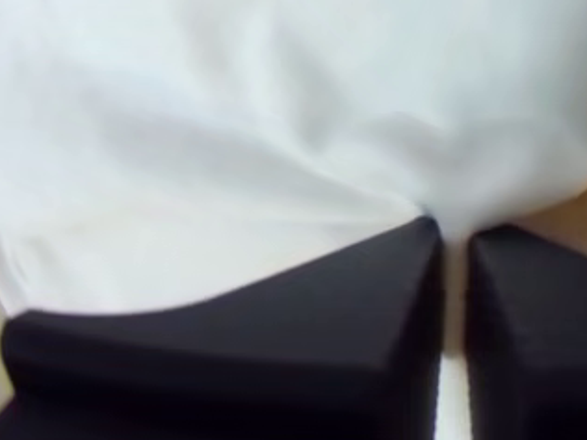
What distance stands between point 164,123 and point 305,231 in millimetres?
40

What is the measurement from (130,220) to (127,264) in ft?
0.06

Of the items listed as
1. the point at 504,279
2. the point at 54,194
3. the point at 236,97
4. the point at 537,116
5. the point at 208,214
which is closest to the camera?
the point at 504,279

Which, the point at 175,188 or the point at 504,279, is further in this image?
the point at 175,188

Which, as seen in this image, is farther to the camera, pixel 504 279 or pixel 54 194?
pixel 54 194

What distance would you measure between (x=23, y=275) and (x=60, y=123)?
0.286 feet

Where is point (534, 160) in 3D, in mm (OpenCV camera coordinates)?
(37, -9, 93)

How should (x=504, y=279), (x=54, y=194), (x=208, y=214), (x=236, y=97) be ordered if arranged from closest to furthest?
(x=504, y=279), (x=236, y=97), (x=208, y=214), (x=54, y=194)

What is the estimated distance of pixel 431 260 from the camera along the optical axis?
83 mm

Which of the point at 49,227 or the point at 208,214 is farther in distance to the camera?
the point at 49,227

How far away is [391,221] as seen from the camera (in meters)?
0.12

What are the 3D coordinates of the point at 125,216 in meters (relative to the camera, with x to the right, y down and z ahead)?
(-0.045, 0.001, 0.168)

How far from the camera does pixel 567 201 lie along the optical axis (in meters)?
0.10

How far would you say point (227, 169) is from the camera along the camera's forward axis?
134 mm

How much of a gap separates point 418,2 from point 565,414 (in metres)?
0.07

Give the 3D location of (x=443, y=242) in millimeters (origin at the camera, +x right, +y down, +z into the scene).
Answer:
(23, 4, 99)

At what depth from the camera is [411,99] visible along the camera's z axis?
0.10m

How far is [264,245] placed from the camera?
14.1 cm

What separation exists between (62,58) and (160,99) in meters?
0.04

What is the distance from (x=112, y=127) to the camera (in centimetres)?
15.3

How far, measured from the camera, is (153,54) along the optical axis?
136 millimetres

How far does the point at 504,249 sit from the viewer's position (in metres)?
0.08

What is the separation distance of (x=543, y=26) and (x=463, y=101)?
0.059ft
